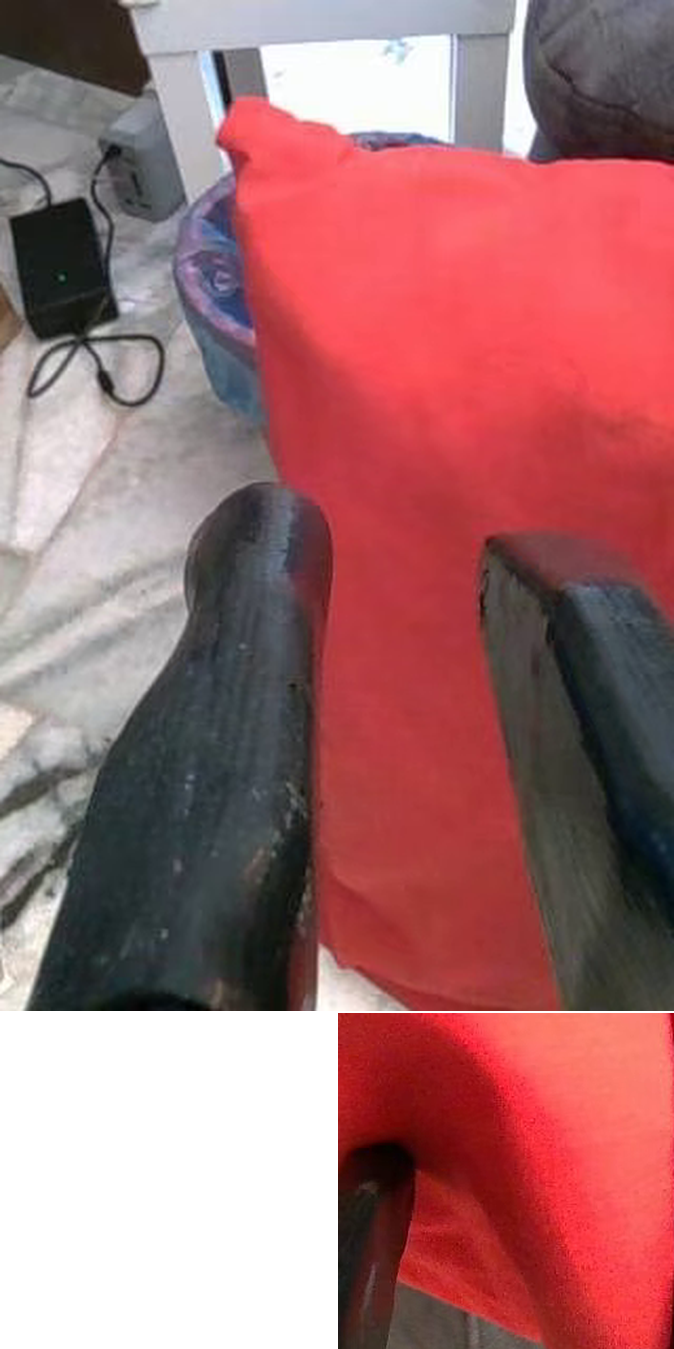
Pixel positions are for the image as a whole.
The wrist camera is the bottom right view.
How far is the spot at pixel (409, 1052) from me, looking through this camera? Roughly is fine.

71 mm

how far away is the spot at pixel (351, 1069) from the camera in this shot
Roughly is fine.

78 mm

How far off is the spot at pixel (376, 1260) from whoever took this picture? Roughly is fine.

70 mm

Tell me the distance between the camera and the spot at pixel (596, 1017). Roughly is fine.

65 mm

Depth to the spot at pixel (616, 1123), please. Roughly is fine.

67 mm

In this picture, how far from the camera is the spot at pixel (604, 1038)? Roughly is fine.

65 mm

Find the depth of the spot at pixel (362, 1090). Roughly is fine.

81 mm

